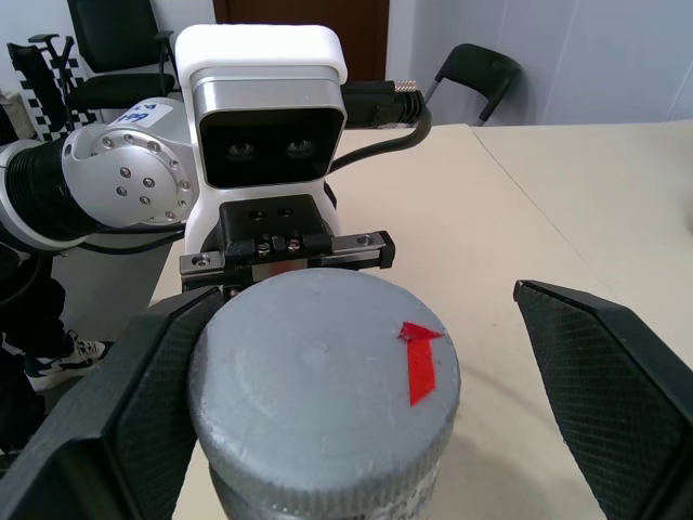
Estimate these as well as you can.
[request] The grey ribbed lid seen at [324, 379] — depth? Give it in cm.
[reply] 6.9 centimeters.
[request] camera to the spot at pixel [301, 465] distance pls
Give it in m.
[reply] 0.060 meters, roughly.
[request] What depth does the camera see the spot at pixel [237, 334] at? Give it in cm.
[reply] That's 7.7 centimeters.
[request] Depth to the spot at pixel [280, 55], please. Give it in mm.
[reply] Close to 112 millimeters.
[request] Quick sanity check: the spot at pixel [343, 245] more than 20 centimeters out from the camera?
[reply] nope
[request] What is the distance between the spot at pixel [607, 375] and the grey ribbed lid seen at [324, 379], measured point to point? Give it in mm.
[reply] They're about 46 millimeters apart.
